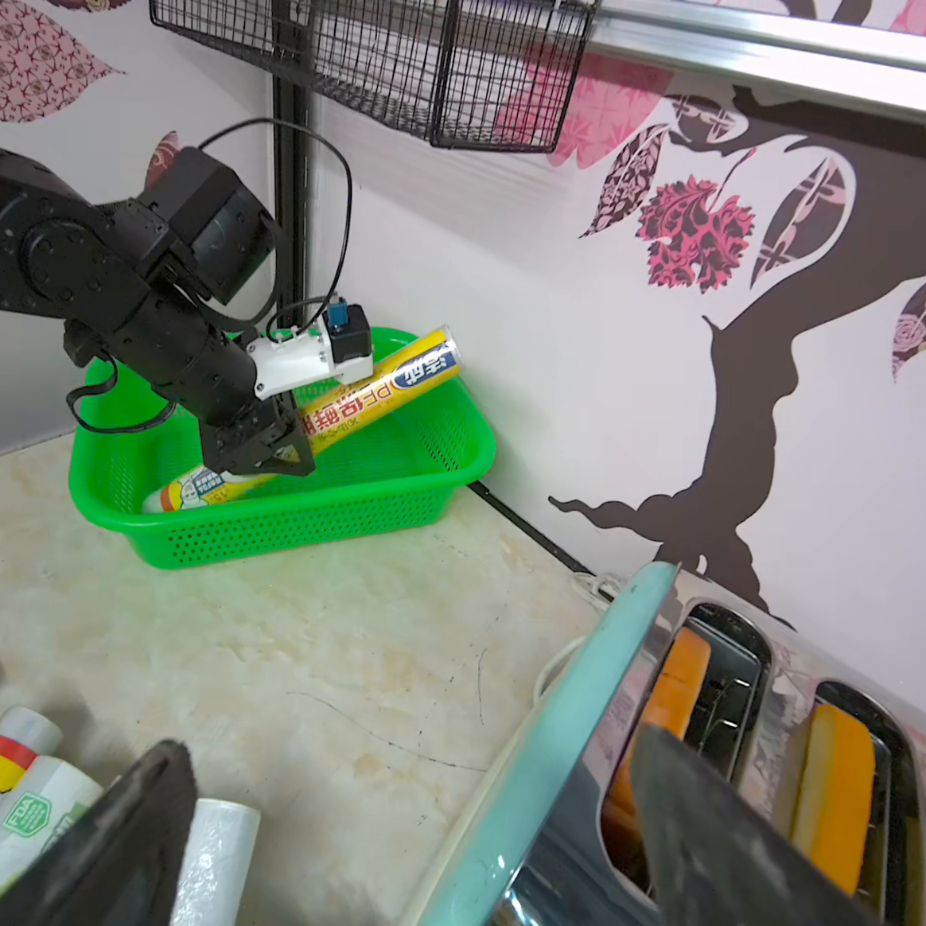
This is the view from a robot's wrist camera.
If this image were displayed normally, would the white roll at (224, 826) show up on the right or left half?
=> left
Of the right or left border of the picture, which does the white roll at (224, 826) sit away from?
=> right
